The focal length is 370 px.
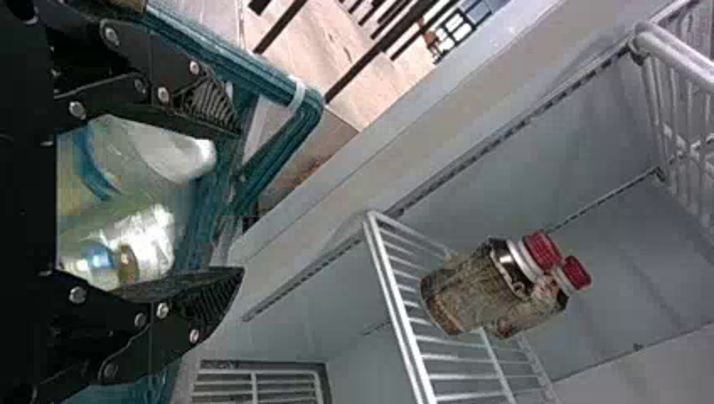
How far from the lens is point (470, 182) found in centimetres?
41.7

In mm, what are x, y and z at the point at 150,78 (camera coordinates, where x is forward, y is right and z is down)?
(122, -71, -41)

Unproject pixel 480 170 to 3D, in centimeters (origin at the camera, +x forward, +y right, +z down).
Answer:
(40.5, 13.1, -3.3)

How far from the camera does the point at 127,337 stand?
4.25 inches

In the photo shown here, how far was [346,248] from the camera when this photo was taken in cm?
45.9

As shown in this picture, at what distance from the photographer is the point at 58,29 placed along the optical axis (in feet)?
0.314

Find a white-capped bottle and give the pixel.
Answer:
[174, 155]

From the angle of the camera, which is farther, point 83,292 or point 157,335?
point 157,335

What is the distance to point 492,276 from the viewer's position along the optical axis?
1.056 feet

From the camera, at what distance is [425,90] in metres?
0.326

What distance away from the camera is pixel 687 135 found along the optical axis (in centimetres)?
31.9

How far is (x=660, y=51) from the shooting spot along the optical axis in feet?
0.854

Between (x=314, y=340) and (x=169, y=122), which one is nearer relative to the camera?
(x=169, y=122)

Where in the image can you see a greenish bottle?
(110, 180)

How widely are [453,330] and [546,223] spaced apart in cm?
29.7

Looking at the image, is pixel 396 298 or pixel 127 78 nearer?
pixel 127 78

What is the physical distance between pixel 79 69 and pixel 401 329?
0.919 ft

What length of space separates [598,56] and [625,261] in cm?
34.5

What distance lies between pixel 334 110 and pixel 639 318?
3.367 ft
